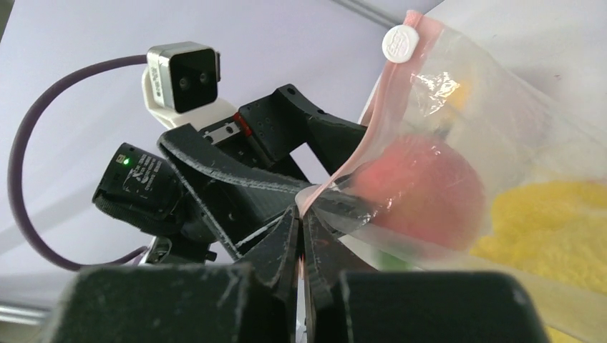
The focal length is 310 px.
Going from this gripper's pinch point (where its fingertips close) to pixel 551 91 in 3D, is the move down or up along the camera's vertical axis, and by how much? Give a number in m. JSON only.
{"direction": "up", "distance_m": 0.121}

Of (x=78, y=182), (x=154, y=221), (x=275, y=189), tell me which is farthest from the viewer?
(x=78, y=182)

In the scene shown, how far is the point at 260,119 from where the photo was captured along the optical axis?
248 mm

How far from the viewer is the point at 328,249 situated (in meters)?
0.090

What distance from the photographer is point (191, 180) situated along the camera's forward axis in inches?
7.13

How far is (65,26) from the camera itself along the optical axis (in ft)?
2.230

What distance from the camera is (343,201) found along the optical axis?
15.6 cm

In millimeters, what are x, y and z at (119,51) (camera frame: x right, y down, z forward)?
(-421, -279, 713)

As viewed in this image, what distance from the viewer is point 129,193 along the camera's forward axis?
245mm

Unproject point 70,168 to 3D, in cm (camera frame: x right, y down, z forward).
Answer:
(-51.5, -0.5, 68.5)

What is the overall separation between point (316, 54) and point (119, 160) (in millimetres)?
700

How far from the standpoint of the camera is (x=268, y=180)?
17.1 cm

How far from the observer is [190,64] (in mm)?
225

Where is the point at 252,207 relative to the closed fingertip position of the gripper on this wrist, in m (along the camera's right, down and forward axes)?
(-0.028, 0.003, 0.031)

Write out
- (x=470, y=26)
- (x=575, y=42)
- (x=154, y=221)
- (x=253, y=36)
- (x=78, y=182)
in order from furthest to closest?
1. (x=253, y=36)
2. (x=78, y=182)
3. (x=470, y=26)
4. (x=575, y=42)
5. (x=154, y=221)

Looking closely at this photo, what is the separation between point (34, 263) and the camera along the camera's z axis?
28.24 inches

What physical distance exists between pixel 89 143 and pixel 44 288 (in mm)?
368

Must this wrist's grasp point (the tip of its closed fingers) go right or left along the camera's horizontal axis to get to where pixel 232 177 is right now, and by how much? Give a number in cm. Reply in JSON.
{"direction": "left", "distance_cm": 3.7}

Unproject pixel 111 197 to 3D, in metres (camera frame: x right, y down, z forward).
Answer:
(-0.150, 0.021, 0.242)

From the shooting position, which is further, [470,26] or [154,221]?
[470,26]

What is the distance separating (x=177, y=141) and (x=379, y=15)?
855 mm

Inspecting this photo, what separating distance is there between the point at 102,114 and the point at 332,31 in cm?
61.2

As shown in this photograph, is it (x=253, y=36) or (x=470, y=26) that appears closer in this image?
(x=470, y=26)

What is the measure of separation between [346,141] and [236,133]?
0.274ft

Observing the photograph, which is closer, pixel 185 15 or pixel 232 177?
pixel 232 177

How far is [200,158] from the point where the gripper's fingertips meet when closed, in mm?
68

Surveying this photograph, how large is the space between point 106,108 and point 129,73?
0.094m
